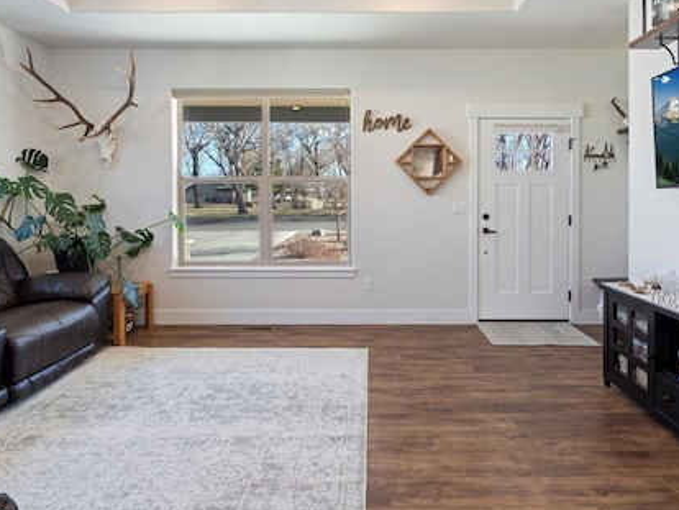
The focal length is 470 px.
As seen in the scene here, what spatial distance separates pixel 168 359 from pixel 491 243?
2995 mm

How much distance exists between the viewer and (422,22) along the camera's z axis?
11.7 feet

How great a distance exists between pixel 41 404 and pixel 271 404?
136 cm

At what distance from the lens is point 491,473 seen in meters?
2.25

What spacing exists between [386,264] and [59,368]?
2.70 meters

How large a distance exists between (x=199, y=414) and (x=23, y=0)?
10.4 feet

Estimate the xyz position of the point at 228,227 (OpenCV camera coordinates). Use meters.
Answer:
(-1.11, -0.31, 4.91)

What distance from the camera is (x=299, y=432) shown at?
2.65 m

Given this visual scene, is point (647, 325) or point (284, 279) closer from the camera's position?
point (647, 325)

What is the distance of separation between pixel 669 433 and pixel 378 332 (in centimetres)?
239

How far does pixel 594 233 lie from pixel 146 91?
14.9 feet

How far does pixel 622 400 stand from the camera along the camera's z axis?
9.61 feet

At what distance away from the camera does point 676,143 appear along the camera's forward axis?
2.54 meters

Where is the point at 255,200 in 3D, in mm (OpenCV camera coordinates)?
(-836, -568, 4829)

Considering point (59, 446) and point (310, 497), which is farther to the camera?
point (59, 446)

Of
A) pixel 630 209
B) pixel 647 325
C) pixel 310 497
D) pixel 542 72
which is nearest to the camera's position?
pixel 310 497

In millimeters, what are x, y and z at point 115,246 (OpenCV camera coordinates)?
(-2108, -107, 4703)

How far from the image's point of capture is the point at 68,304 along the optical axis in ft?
12.0

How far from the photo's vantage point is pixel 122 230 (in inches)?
181

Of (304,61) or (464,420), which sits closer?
(464,420)

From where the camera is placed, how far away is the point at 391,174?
14.9 feet

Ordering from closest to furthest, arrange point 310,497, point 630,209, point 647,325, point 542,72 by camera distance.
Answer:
1. point 310,497
2. point 647,325
3. point 630,209
4. point 542,72

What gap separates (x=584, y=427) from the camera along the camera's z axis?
2.63 meters
